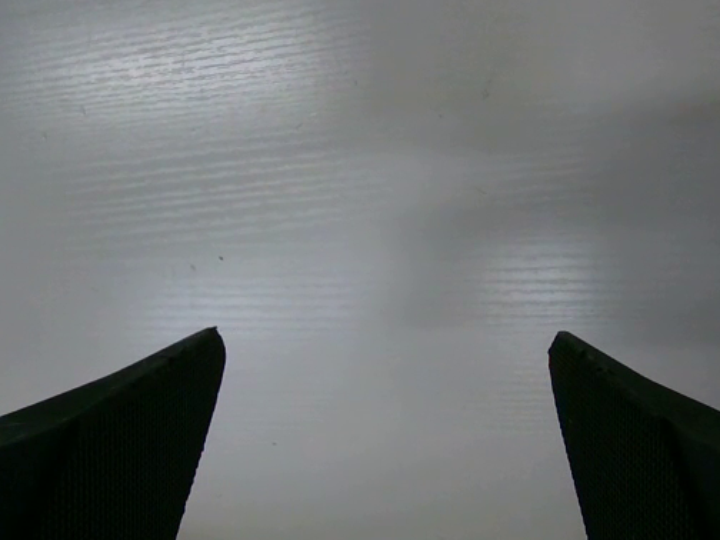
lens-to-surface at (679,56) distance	19.7 cm
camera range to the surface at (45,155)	25.6 cm
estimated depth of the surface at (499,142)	22.0 cm
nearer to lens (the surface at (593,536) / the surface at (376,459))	the surface at (593,536)
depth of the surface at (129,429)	10.3 cm
